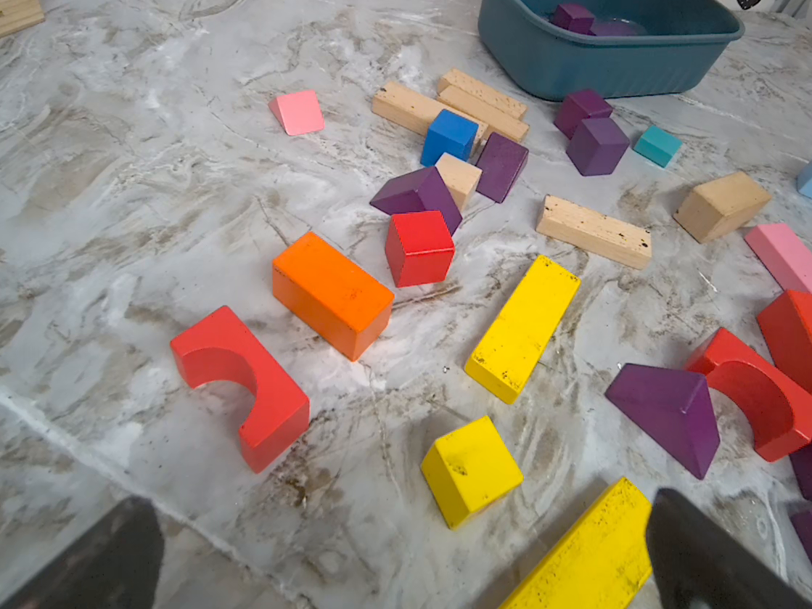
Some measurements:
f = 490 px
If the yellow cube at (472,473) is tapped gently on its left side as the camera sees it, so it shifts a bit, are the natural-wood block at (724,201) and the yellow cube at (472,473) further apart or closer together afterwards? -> closer together
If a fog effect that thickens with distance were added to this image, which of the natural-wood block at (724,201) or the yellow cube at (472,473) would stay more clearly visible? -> the yellow cube
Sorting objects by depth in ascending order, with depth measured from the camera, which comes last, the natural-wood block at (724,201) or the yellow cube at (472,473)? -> the natural-wood block
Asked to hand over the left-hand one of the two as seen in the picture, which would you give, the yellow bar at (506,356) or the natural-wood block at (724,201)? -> the yellow bar
